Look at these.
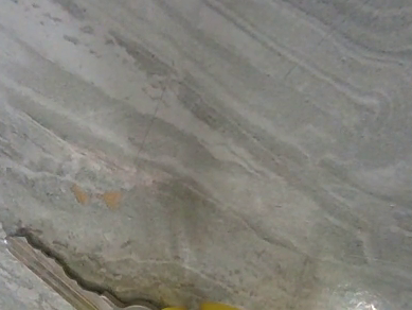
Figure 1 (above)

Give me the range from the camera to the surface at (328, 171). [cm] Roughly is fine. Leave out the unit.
8
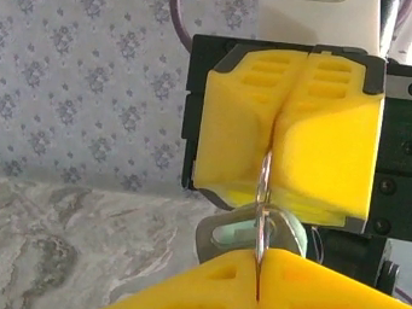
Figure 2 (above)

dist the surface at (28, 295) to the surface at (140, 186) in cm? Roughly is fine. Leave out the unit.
33
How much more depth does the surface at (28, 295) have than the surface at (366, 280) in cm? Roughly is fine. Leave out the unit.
16
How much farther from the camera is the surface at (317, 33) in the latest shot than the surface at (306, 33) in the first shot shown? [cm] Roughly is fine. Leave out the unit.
12
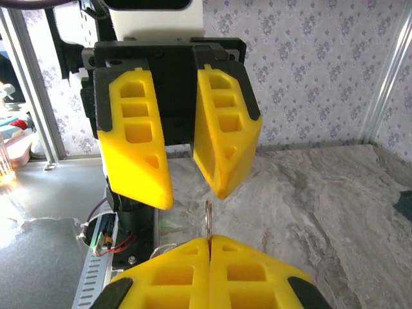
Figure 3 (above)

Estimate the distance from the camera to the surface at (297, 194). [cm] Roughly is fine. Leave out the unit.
61
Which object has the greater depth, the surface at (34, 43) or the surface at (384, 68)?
surface at (384, 68)
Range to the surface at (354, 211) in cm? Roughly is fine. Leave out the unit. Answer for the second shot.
12
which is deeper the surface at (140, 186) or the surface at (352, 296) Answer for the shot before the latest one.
surface at (140, 186)
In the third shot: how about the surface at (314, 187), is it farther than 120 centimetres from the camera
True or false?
false
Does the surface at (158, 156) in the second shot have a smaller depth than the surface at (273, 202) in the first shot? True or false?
false
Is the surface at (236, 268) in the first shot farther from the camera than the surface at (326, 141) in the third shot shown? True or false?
false
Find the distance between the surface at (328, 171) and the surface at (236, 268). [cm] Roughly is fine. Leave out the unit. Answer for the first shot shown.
3
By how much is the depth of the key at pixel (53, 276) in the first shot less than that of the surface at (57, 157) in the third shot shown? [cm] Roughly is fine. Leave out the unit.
62
